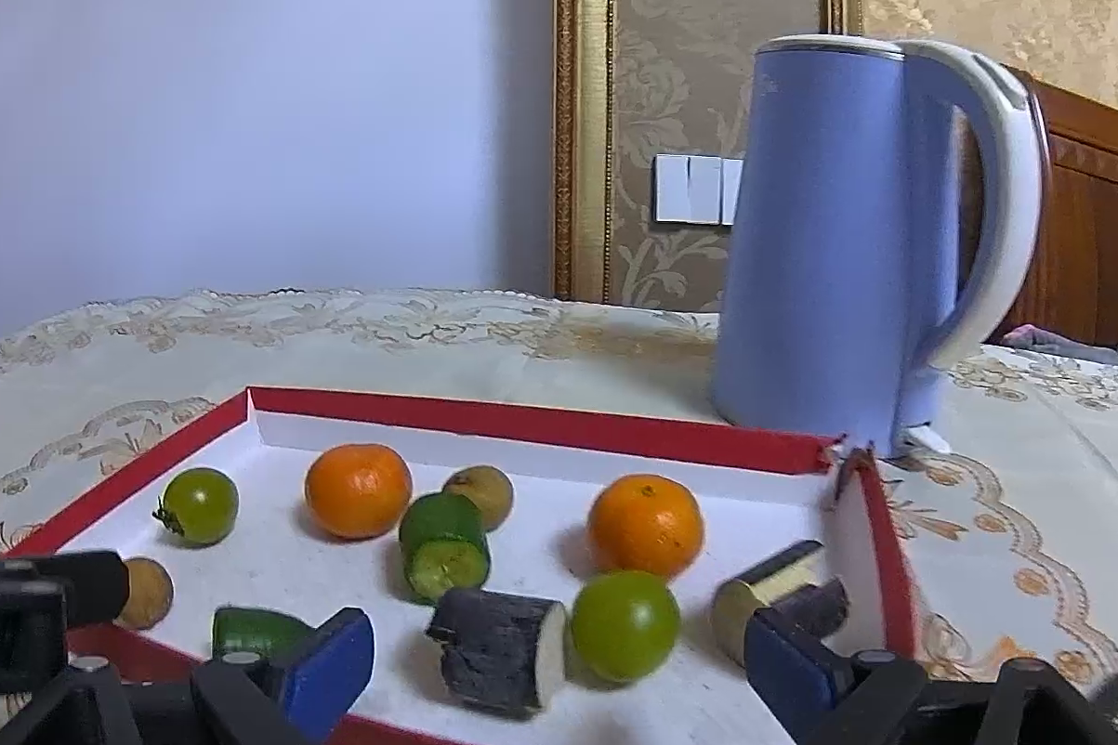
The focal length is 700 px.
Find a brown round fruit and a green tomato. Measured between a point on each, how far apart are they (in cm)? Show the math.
Brown round fruit: pixel (487, 485), depth ~ 28.6 cm
Green tomato: pixel (198, 502), depth ~ 26.9 cm
Offset across the image ~ 12.5 cm
Depth offset = 28.6 - 26.9 = 1.7 cm
Total distance = sqrt(offset across the image**2 + depth offset**2) = sqrt(12.5**2 + 1.7**2) = 12.6 cm
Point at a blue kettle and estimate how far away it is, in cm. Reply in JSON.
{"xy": [844, 321], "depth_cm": 34.3}
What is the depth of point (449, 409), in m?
0.342
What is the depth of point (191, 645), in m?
0.223
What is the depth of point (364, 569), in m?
0.269
